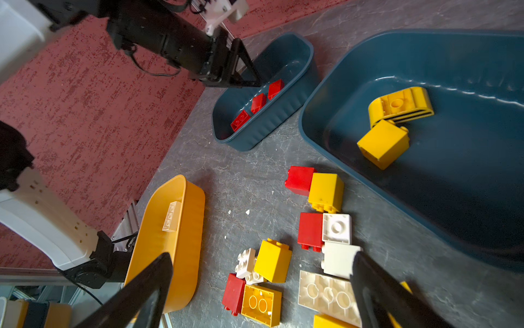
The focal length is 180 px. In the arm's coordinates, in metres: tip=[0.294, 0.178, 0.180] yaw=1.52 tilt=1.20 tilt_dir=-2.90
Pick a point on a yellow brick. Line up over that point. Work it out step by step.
Yellow brick: at (326, 192)
Where the gripper would land: (342, 282)
Error right in the picture ≈ 0.009 m, ignoring height (the point only appears left of the landing spot because of the viewpoint)
Error up in the picture ≈ 0.089 m
Picture right, in the arm's axes = (cos(yaw), sin(yaw)) = (cos(1.52), sin(1.52)) = (0.051, 0.999)
Picture up, in the arm's axes = (-sin(yaw), cos(yaw)) = (-0.999, 0.051)
Move = error right × picture right + error up × picture up = 0.009 × (0.051, 0.999) + 0.089 × (-0.999, 0.051) = (-0.088, 0.014) m
Target = tip + move = (0.294, 0.178) + (-0.088, 0.014) = (0.206, 0.192) m
Length of the move = √((-0.088)² + 0.014²) = 0.089 m
Lined up already (within 0.02 m)? 0.089 ≥ 0.02, so no
